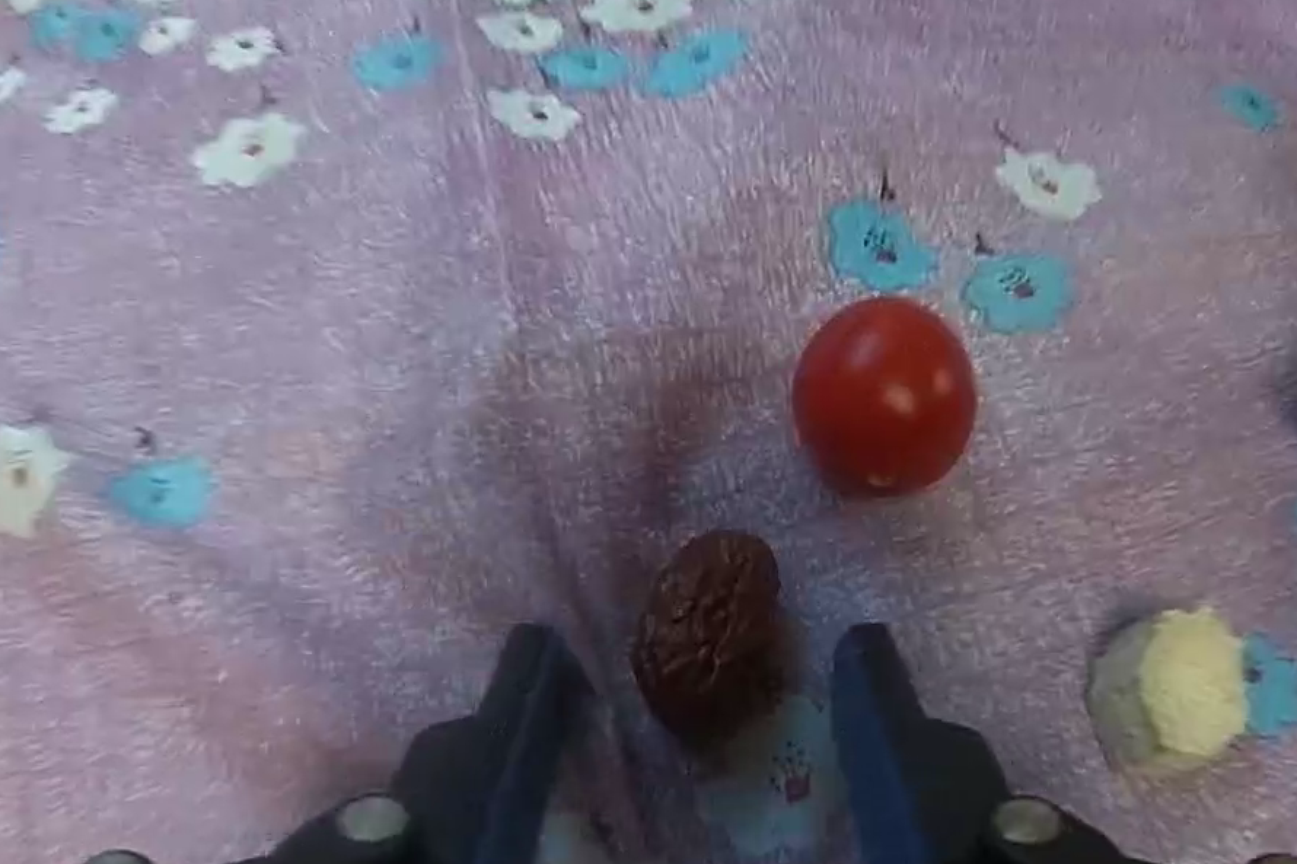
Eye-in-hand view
Taking x to grow rightward, would the offset dx = x_centre - x_object for the red tomato at x=882, y=395 be positive or negative?
negative
To lose sight of the red tomato at x=882, y=395 as quickly as possible by panning, which way should the camera go, right or left?
left
